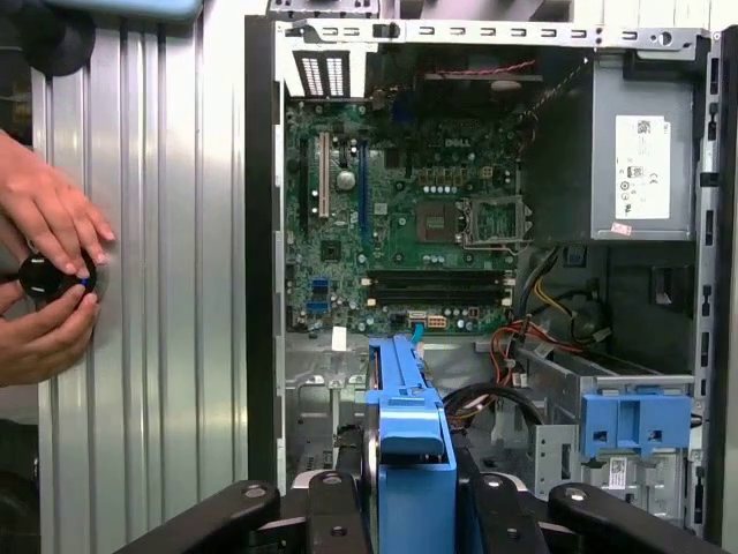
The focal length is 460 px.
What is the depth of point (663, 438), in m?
0.340
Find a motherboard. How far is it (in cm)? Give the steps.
Location: (408, 224)
Opposite edges: (407, 122), (407, 329)
Span in pixels = 329 − 122 = 207 px
True span ≈ 21.7 cm
Depth = focal length × true span ÷ span in pixels = 460 × 21.7 ÷ 207 = 48.2 cm
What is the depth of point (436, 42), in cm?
32.1
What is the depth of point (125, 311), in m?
0.495
